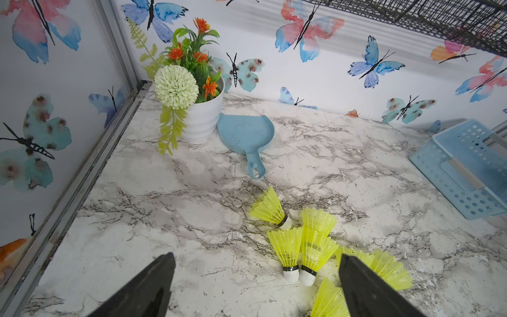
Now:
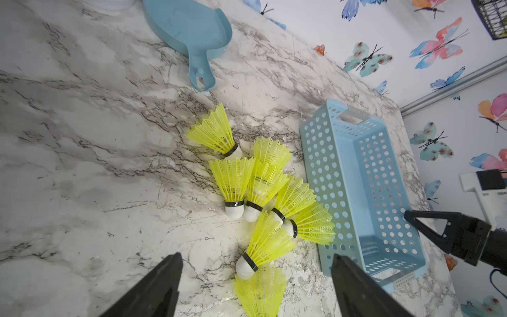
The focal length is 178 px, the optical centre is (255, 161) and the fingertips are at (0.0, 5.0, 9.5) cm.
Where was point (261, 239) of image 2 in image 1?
[322, 305]
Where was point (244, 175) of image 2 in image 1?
[295, 242]
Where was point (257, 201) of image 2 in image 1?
[311, 266]
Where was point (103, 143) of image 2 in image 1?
[199, 226]
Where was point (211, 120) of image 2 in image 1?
[265, 201]
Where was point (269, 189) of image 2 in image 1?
[320, 254]
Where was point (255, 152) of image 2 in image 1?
[304, 220]
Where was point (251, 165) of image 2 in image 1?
[300, 234]
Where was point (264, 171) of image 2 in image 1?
[314, 238]
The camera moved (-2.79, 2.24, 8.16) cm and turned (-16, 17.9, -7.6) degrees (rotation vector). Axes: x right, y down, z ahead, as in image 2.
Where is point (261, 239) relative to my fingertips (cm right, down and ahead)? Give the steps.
In image 1: (322, 305)
Lens distortion: small, but non-square pixels can throw off triangulation
Estimated depth ≈ 23.1 cm
Right of the camera ≈ 0.7 cm
Down from the camera ≈ 9.5 cm
Offset = (right, down, depth) − fingertips = (0.7, 9.5, 23.1) − (0.0, 5.0, 9.5) = (0.7, 4.5, 13.6) cm
Is that point where the fingertips would close? no
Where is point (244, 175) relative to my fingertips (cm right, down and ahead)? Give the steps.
In image 1: (295, 242)
Lens distortion: small
With the camera's turn undone = (295, 242) rotated by (16, -17.9, 7.6) degrees = (231, 187)
Shift in x = 231 − 244 = -13 px
Pixels from centre = 231 − 255 = -24 px
Depth = (focal length × move right − pixels from centre × move ahead) ÷ shift = (178 × (-2.79) − (-24) × 8.16) ÷ (-13) = (-496.62 − (-195.84)) ÷ (-13) = -300.78 ÷ (-13) = 23.1 cm
Right of the camera = (x − centre x) × depth ÷ focal length = (244 − 255) × 23.1 ÷ 178 = -1.4 cm
Down from the camera = (y − centre y) × depth ÷ focal length = (175 − 161) × 23.1 ÷ 178 = 1.8 cm
Offset = (right, down, depth) − fingertips = (-1.4, 1.8, 23.1) − (0.0, 5.0, 9.5) = (-1.4, -3.2, 13.6) cm
Is that point where the fingertips would close? no
